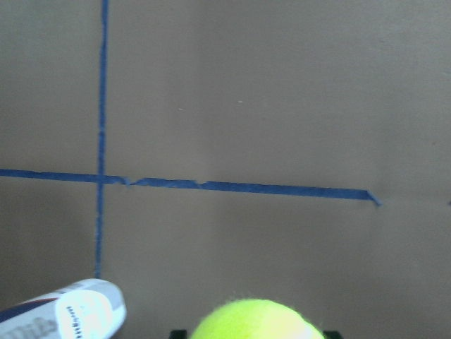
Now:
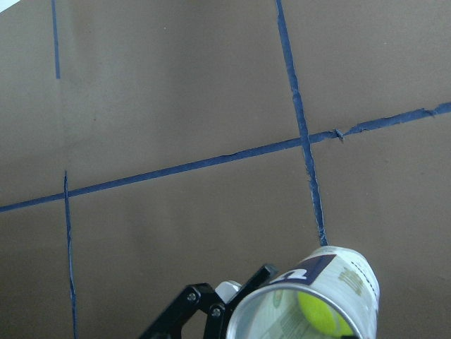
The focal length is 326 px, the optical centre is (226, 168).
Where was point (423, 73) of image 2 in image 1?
[201, 148]
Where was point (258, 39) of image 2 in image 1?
[80, 64]
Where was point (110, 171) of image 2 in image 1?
out of view
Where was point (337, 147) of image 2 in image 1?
[124, 193]
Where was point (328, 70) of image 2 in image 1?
[132, 118]
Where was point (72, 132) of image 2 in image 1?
out of view
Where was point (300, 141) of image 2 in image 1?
[96, 178]
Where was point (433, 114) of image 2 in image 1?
[200, 188]
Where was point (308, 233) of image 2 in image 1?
[86, 262]
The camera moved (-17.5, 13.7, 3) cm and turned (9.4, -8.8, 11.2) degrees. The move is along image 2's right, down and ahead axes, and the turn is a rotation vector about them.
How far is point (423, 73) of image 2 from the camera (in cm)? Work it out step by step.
Match in image 1: (201, 148)
Lens distortion: small
Without the rotation = (201, 148) rotated by (-9.4, 8.8, -11.2) degrees = (253, 202)
Parallax in x = 253 − 423 = -170 px
Pixels from centre = 253 − 226 = 27 px
Depth = (focal length × move right − pixels from centre × move ahead) / parallax = (326 × (-17.5) − 27 × 3) / (-170) = (-5705 − 81) / (-170) = -5786 / (-170) = 34.0 cm
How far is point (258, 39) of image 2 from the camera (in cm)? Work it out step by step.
Match in image 1: (80, 64)
Lens distortion: small
Without the rotation = (80, 64) rotated by (-9.4, 8.8, -11.2) degrees = (129, 147)
Parallax in x = 129 − 258 = -129 px
Pixels from centre = 129 − 226 = -97 px
Depth = (focal length × move right − pixels from centre × move ahead) / parallax = (326 × (-17.5) − (-97) × 3) / (-129) = (-5705 − (-291)) / (-129) = -5414 / (-129) = 42.0 cm
